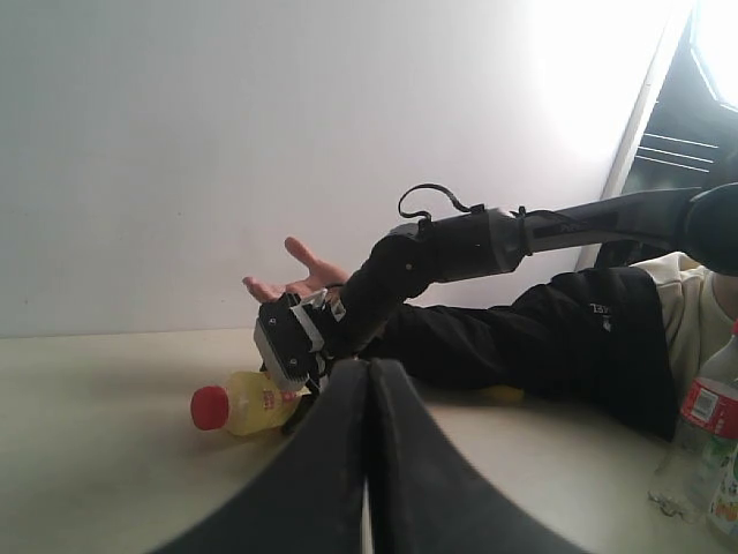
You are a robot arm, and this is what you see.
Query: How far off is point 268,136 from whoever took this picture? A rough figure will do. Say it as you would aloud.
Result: Seven hundred seventy-two millimetres.
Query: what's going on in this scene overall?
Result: a black and grey robot arm reaches over a pale table, with its gripper at a yellowish bottle lying on its side. a person in dark clothing is behind it with an open hand, and there's a clear bottle with a red label near the right edge.
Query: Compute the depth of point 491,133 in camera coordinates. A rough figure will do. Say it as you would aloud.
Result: One thousand twenty-six millimetres.
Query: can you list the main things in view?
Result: robot arm, bottles, a person's hand and dark clothing, table, wall
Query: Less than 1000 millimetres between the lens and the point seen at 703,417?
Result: Yes.
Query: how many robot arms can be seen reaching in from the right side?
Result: there's one robot arm reaching in from the right.
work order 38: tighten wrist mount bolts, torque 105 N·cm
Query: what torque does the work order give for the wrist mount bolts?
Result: it gives a torque of 105 N·cm.
